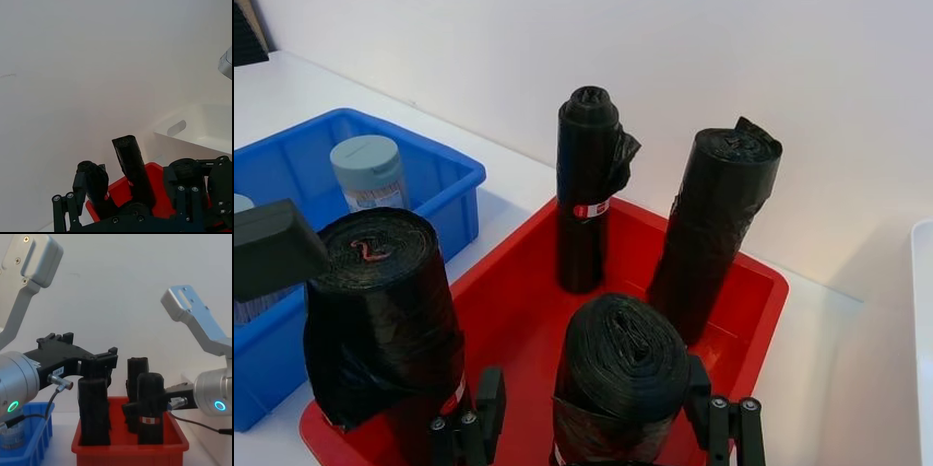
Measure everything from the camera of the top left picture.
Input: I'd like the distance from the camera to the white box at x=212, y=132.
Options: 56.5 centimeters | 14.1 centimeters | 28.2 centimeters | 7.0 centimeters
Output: 56.5 centimeters
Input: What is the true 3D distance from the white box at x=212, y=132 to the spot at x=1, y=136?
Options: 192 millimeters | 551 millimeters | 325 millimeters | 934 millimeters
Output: 551 millimeters
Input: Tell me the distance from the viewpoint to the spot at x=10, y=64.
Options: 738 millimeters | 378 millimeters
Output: 378 millimeters
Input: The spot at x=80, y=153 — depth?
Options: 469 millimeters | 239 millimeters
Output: 469 millimeters
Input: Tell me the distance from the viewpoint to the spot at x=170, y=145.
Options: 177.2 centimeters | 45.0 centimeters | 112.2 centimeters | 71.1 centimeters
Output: 45.0 centimeters
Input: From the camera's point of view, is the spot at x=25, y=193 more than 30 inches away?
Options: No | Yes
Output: No
